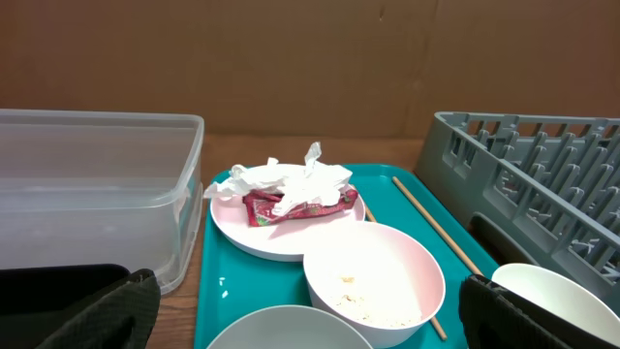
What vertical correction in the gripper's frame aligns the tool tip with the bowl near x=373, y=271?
0.153 meters down
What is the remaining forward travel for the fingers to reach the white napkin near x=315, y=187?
approximately 0.260 meters
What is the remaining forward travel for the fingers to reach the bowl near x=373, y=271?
approximately 0.170 meters
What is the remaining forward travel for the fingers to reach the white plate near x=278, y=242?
approximately 0.210 meters
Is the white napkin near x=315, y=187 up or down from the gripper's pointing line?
down
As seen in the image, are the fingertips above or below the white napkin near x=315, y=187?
below
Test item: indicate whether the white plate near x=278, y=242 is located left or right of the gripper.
left
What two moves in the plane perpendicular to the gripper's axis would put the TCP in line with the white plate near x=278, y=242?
0.036 meters left and 0.148 meters down
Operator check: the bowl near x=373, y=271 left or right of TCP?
right
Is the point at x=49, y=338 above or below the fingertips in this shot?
below
